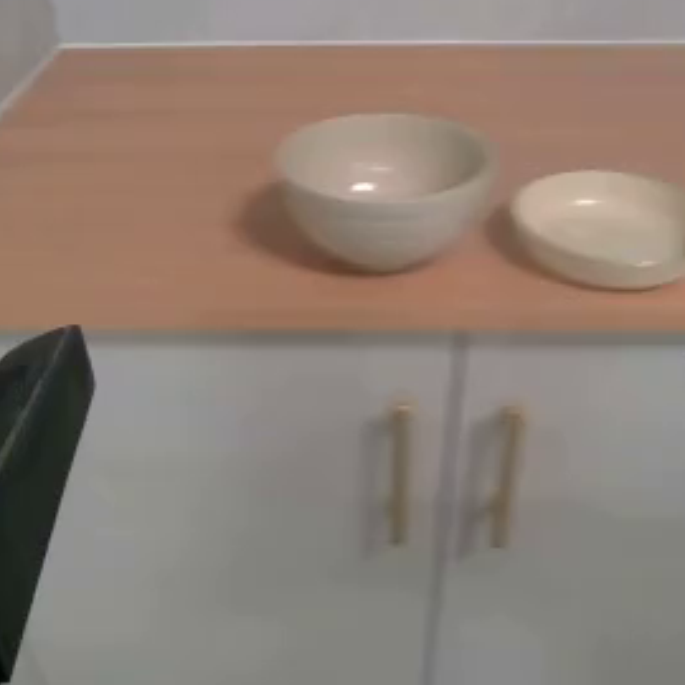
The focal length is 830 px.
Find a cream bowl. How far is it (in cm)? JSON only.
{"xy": [384, 173], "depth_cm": 60.8}
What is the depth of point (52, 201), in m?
0.66
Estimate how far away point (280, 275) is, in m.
0.56
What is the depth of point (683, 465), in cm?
62.3
